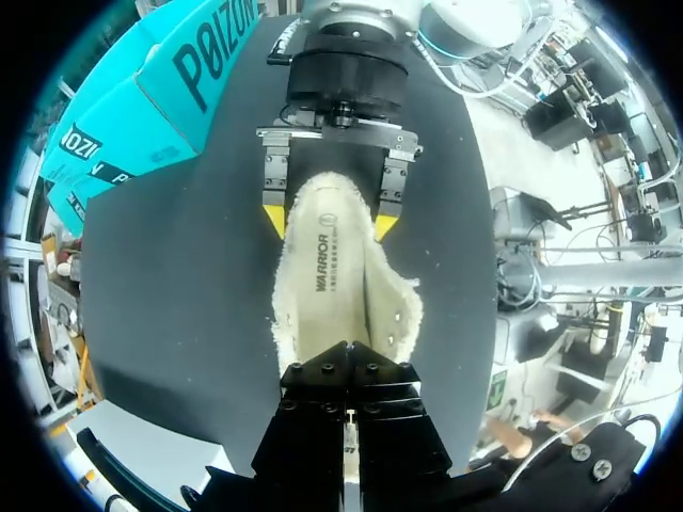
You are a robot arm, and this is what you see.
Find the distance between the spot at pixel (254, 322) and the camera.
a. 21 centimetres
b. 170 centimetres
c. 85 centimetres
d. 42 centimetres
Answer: a
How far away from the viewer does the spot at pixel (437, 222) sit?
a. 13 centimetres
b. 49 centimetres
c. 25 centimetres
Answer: c
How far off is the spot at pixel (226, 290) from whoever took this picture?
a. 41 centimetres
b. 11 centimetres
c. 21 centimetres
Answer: c
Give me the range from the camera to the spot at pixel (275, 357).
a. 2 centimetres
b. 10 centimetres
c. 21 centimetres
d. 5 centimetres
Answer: c
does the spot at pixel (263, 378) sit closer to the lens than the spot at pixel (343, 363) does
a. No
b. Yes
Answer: a
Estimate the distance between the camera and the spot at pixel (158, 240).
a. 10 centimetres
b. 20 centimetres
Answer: b
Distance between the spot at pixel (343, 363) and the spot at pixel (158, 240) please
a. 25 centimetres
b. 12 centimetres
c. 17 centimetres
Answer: a
